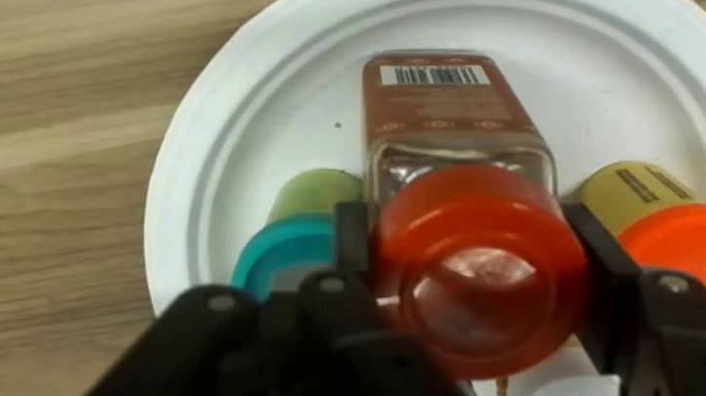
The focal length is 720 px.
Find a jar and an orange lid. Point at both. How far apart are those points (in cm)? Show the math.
Jar: at (478, 271), depth ≈ 13.6 cm
Orange lid: at (696, 239), depth ≈ 20.6 cm
Gap across the image ≈ 7.7 cm
Depth gap = 20.6 - 13.6 = 7.0 cm
Total distance = sqrt(gap across the image^2 + depth gap^2) = sqrt(7.7^2 + 7.0^2) = 10.4 cm
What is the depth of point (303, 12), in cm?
21.6
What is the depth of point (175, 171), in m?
0.236
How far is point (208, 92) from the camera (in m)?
0.226
